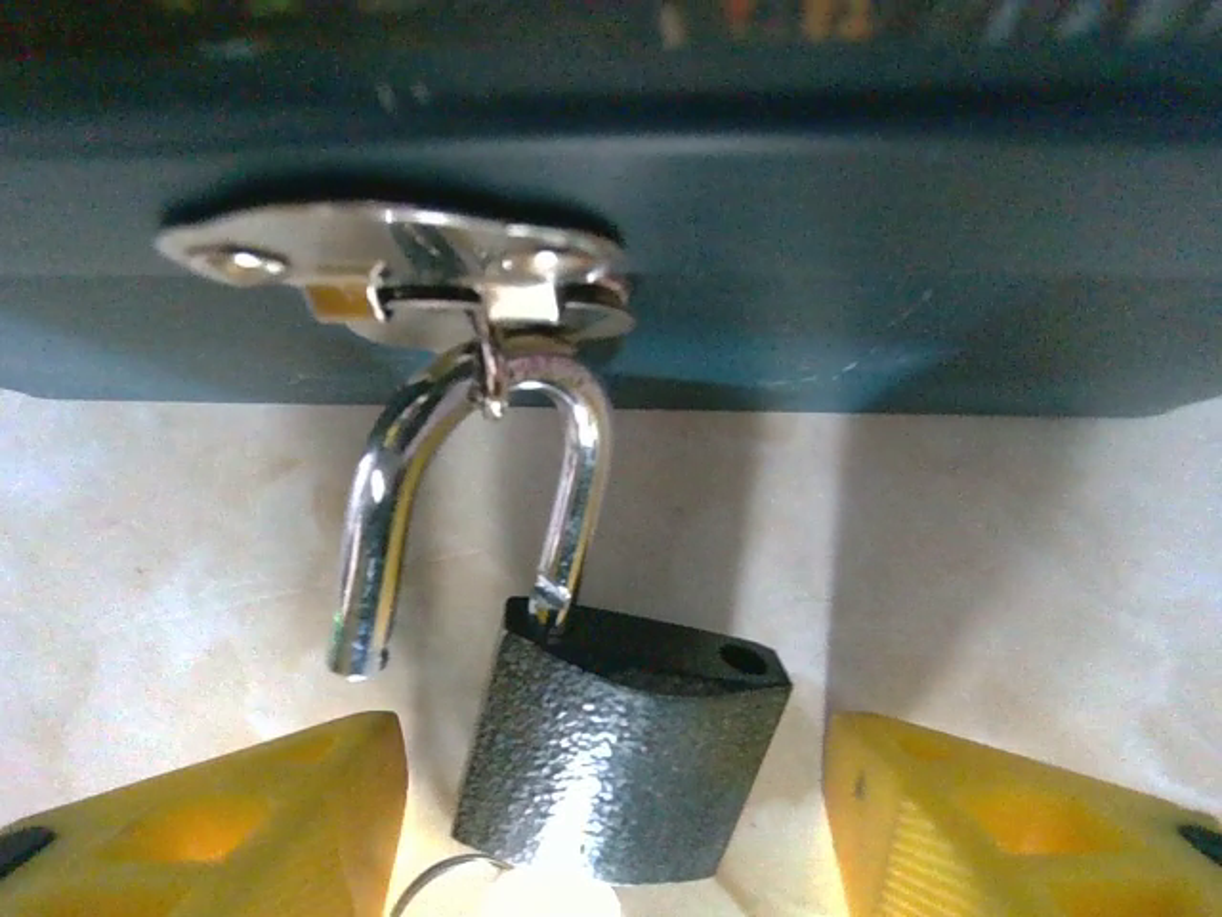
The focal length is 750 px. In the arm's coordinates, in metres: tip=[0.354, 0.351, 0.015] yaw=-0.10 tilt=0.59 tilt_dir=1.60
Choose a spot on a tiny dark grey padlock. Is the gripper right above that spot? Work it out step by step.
Tiny dark grey padlock: pixel (621, 746)
Where the gripper would land: (616, 750)
Error right in the picture: about 0.002 m
Error up in the picture: about 0.004 m
Picture right, in the arm's axes = (cos(yaw), sin(yaw)) = (cos(-0.10), sin(-0.10)) = (0.995, -0.100)
Picture up, in the arm's axes = (-sin(yaw), cos(yaw)) = (0.100, 0.995)
Move = error right * picture right + error up * picture up = 0.002 * (0.995, -0.100) + 0.004 * (0.100, 0.995) = (0.002, 0.004) m
Target = tip + move = (0.354, 0.351) + (0.002, 0.004) = (0.356, 0.355) m
Distance to move = sqrt(0.002^2 + 0.004^2) = 0.004 m
Lined up (within 0.02 m)? 0.004 < 0.02, so yes
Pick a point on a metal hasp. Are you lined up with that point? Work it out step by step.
Metal hasp: pixel (401, 258)
Where the gripper would land: (616, 750)
Error right in the picture: about -0.010 m
Error up in the picture: about 0.043 m
Picture right, in the arm's axes = (cos(yaw), sin(yaw)) = (cos(-0.10), sin(-0.10)) = (0.995, -0.100)
Picture up, in the arm's axes = (-sin(yaw), cos(yaw)) = (0.100, 0.995)
Move = error right * picture right + error up * picture up = -0.010 * (0.995, -0.100) + 0.043 * (0.100, 0.995) = (-0.006, 0.044) m
Target = tip + move = (0.354, 0.351) + (-0.006, 0.044) = (0.348, 0.395) m
Distance to move = sqrt((-0.006)^2 + 0.044^2) = 0.044 m
Lined up (within 0.02 m)? 0.044 >= 0.02, so no
